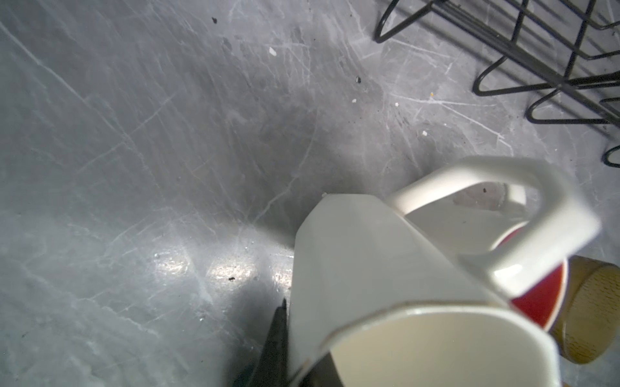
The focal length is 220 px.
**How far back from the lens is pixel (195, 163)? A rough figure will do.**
Approximately 0.15 meters.

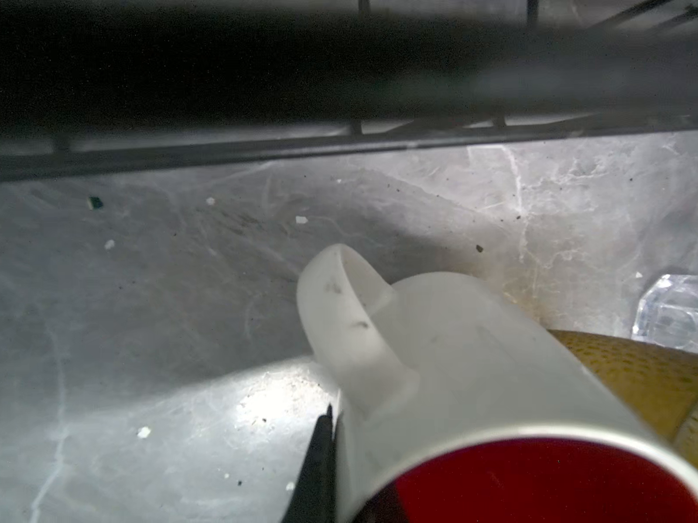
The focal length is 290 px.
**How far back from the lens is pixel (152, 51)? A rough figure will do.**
Approximately 0.11 meters.

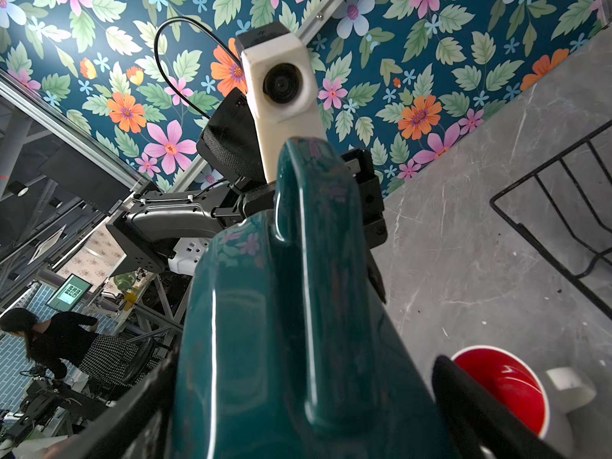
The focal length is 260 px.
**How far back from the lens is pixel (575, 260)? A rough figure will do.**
Approximately 0.31 meters.

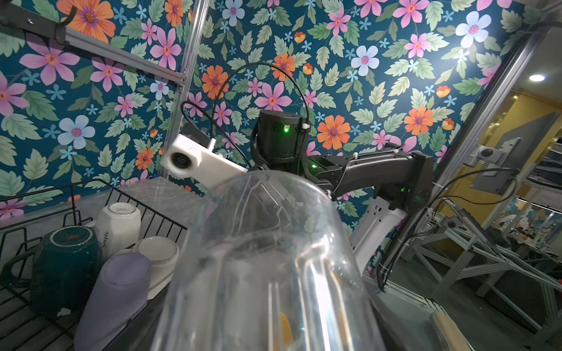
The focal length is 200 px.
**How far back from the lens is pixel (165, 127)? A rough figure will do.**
Approximately 0.83 meters.

